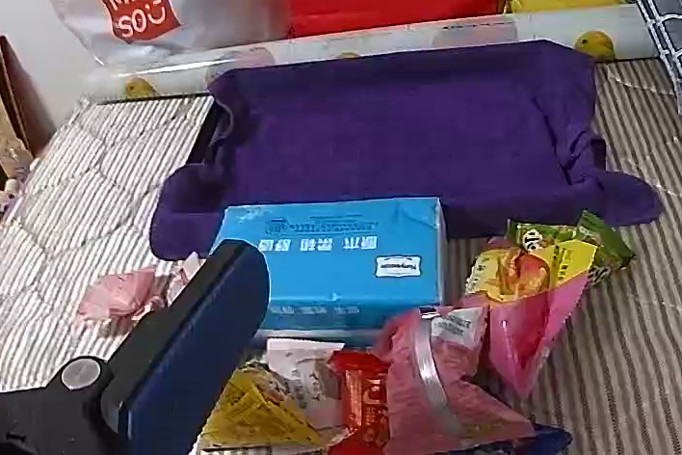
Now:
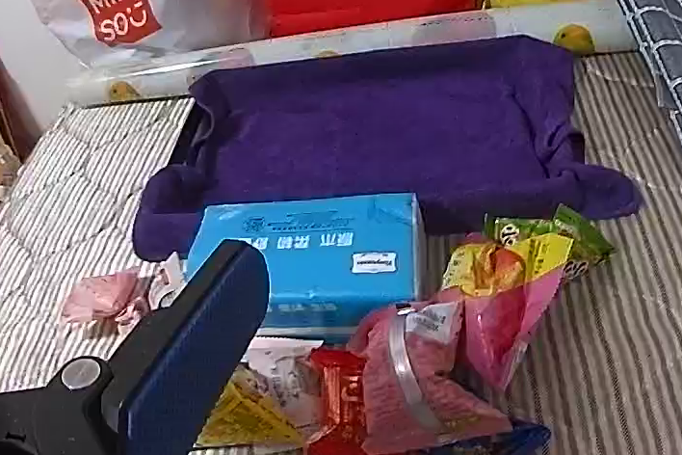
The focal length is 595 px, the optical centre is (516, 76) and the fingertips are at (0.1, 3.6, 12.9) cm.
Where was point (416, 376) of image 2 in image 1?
[441, 380]
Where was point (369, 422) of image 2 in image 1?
[392, 426]
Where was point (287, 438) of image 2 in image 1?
[307, 440]
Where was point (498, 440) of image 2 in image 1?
[520, 444]
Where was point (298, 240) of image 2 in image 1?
[321, 242]
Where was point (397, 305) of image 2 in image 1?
[421, 309]
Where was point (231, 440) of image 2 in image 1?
[249, 441]
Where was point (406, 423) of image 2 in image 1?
[431, 427]
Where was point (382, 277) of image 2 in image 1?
[407, 281]
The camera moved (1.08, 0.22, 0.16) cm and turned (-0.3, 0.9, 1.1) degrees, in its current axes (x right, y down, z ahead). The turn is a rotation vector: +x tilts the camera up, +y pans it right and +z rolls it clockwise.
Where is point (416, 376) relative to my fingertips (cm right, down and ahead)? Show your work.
Match in image 1: (441, 380)
Lens distortion: too large to triangulate
Estimated depth ~ 26.9 cm
Right of the camera ~ -5.0 cm
Down from the camera ~ 15.1 cm
Offset = (right, down, depth) - fingertips = (-5.0, 15.1, 26.9) - (0.1, 3.6, 12.9) = (-5.1, 11.5, 14.0) cm
Would the fingertips close on that exact spot? no
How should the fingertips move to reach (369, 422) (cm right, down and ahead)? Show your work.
Match in image 1: (392, 426)
Lens distortion: too large to triangulate
Estimated depth ~ 26.2 cm
Right of the camera ~ -7.6 cm
Down from the camera ~ 17.8 cm
Offset = (right, down, depth) - fingertips = (-7.6, 17.8, 26.2) - (0.1, 3.6, 12.9) = (-7.7, 14.2, 13.3) cm
Would the fingertips close on that exact spot? no
